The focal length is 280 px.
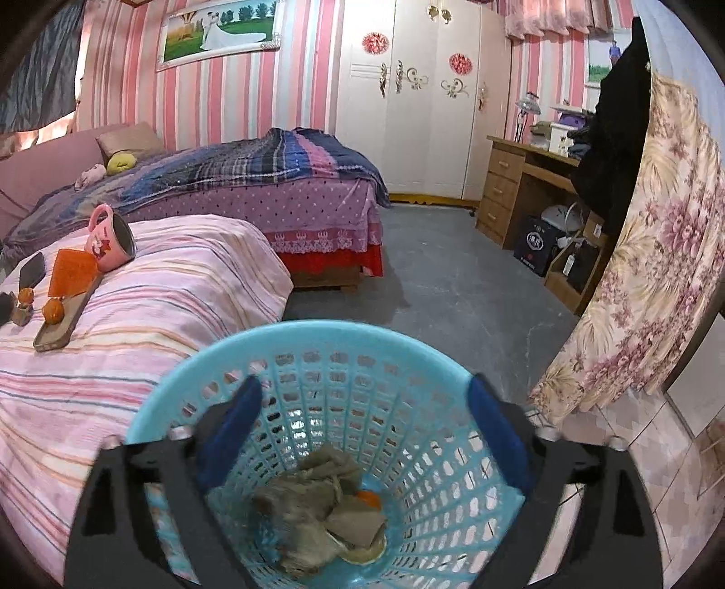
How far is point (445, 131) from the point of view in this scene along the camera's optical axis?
2.000 metres

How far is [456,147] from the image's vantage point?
2089mm

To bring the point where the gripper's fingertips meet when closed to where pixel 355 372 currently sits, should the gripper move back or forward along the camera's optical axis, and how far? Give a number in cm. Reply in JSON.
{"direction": "forward", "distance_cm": 10.6}

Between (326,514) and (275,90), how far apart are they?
294.1 centimetres

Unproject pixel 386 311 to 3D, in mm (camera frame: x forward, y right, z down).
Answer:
(1068, 89, 52)

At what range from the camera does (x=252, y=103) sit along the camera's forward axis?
6.707 ft

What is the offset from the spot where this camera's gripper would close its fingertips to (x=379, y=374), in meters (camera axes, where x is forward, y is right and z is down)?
(0.100, 0.013, 0.028)

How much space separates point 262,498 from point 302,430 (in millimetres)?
101

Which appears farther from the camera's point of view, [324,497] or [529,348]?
[529,348]

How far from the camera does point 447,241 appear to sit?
5.594 feet

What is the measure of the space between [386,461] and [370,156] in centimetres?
220.1

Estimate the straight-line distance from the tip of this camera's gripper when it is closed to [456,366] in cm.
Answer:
9.2

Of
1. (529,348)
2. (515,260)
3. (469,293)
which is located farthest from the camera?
(515,260)

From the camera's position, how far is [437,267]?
4.603 ft

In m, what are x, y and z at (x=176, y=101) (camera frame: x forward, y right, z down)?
(1.782, -1.855, -1.947)

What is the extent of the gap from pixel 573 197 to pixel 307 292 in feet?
5.252

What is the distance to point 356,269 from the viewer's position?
1.053 meters

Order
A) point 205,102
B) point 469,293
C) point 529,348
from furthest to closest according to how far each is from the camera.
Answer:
point 205,102
point 469,293
point 529,348

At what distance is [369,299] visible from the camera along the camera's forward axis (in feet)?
3.686

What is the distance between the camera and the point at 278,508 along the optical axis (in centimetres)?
22.9

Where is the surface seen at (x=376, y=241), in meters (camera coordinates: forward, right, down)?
(0.931, 0.045, -0.190)

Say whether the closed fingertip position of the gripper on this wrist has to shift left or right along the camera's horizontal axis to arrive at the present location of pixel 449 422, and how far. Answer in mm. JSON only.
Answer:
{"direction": "right", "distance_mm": 66}

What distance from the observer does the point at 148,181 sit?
0.770 meters

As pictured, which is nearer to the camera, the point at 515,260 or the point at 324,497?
the point at 324,497

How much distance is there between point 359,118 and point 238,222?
1876 mm

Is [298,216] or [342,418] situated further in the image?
[298,216]

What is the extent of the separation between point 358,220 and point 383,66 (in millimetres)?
1708
